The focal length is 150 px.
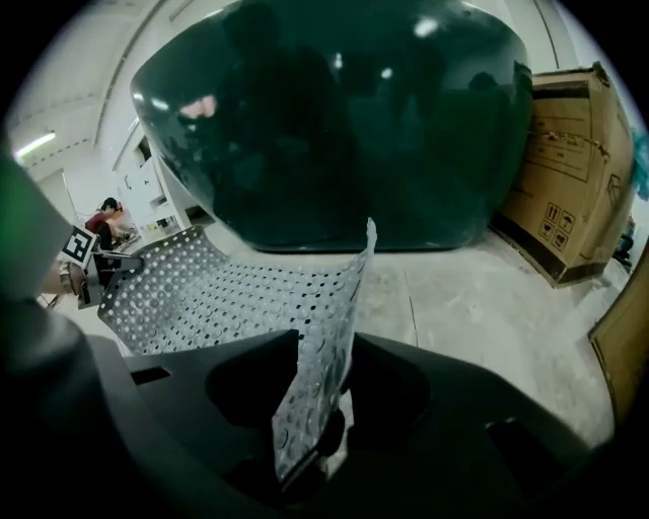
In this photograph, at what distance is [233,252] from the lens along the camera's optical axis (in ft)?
1.640

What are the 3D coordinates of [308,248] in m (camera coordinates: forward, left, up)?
(0.417, 0.046, 0.021)

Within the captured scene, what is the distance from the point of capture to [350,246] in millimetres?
388

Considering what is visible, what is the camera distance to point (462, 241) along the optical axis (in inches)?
12.67

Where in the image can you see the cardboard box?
[563, 151]

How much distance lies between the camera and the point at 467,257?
31.5cm

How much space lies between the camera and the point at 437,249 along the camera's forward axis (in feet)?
1.169

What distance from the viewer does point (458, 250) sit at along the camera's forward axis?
343 mm

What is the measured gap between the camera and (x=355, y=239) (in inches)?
14.49

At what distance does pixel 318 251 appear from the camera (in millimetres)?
430

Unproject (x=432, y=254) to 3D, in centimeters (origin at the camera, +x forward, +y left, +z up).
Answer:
(34.9, -27.6, 0.4)
